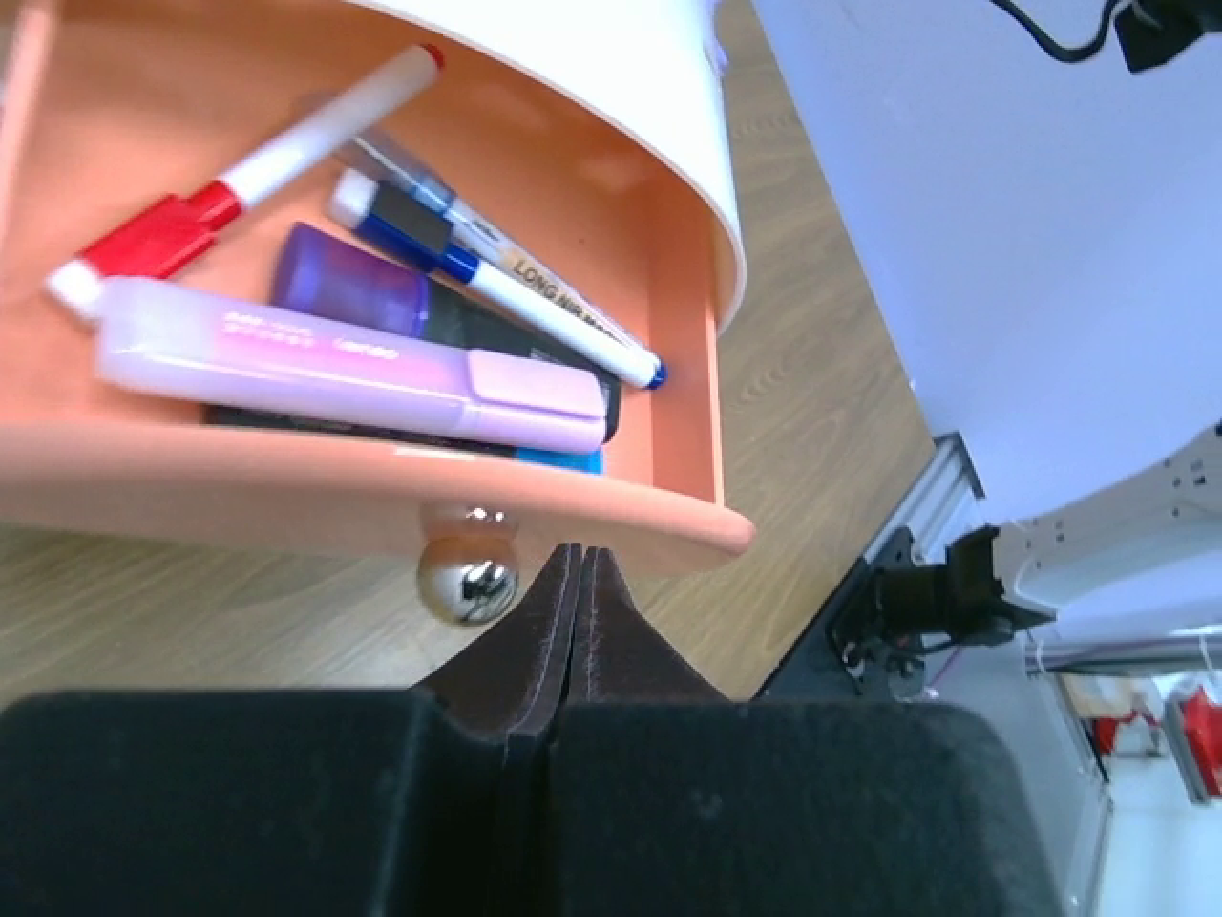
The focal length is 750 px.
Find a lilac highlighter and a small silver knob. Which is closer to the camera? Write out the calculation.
Lilac highlighter: pixel (176, 342), depth ≈ 14.0 cm
Small silver knob: pixel (464, 574), depth ≈ 16.4 cm
Compare the depths: 14.0 < 16.4
Answer: lilac highlighter
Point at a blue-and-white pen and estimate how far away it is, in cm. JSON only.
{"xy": [379, 211], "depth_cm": 18.9}
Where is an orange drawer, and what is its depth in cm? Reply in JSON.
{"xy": [138, 96], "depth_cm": 16.2}
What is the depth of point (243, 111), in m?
0.179
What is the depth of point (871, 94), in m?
0.799
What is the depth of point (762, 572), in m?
0.593
